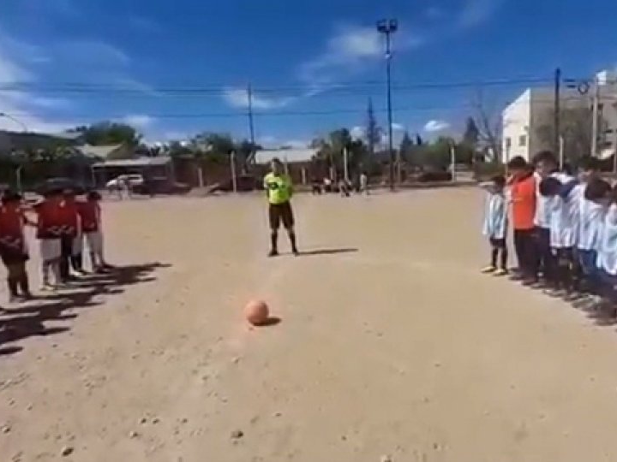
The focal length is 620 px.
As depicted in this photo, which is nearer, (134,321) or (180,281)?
(134,321)

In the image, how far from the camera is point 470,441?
343 cm

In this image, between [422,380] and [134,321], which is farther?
[134,321]

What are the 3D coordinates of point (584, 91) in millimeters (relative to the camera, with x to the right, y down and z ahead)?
(23074, -11718, 52811)

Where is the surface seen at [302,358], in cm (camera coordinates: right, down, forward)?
(-5, 101, 486)

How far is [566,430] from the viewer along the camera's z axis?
3537 millimetres

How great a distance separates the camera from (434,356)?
4872 millimetres

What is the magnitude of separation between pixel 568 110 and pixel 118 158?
44.0 m

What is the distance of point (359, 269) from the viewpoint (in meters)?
8.89

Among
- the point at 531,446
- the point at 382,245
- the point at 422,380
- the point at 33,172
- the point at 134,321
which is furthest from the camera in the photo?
the point at 33,172

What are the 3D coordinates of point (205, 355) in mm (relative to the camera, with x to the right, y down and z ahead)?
(-849, 1024, 5036)

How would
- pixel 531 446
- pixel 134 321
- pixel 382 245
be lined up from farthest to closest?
pixel 382 245
pixel 134 321
pixel 531 446

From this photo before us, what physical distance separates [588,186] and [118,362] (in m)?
4.88

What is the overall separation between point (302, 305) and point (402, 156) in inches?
2039

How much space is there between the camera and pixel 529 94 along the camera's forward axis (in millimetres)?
62771

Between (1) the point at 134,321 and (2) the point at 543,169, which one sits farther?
(2) the point at 543,169

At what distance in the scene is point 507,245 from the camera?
940cm

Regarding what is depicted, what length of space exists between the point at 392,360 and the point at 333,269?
13.7 ft

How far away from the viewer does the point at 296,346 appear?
5.18m

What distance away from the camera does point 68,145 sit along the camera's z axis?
6510 cm

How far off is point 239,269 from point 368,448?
6110mm

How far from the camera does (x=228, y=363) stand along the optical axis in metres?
4.82

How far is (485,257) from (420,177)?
38234 mm
